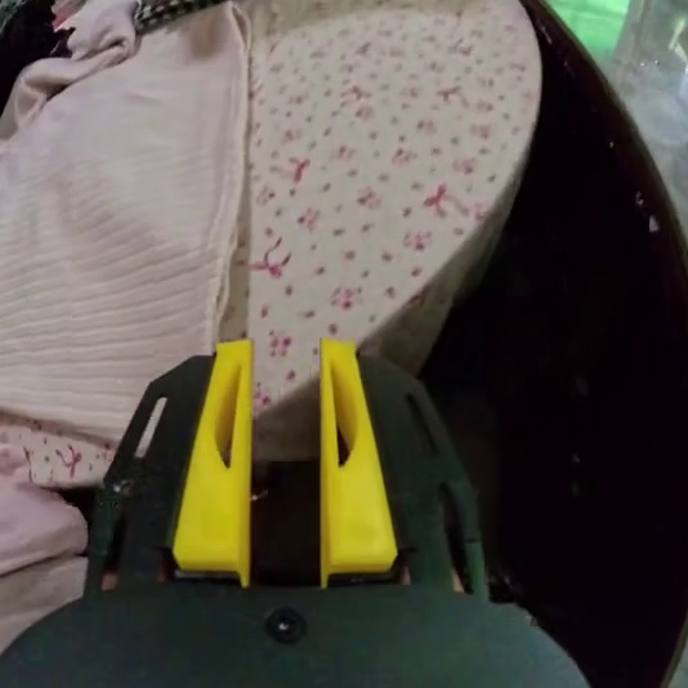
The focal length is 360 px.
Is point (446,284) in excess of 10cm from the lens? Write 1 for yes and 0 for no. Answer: 1
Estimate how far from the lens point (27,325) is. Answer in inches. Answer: Close to 11.2in.
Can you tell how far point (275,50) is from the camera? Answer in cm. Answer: Its depth is about 34.8cm.
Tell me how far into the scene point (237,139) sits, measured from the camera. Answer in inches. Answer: Maybe 11.8in.
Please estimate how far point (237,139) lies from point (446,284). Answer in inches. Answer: I'd say 9.0in.
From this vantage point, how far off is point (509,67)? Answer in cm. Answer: Its depth is about 29.9cm.
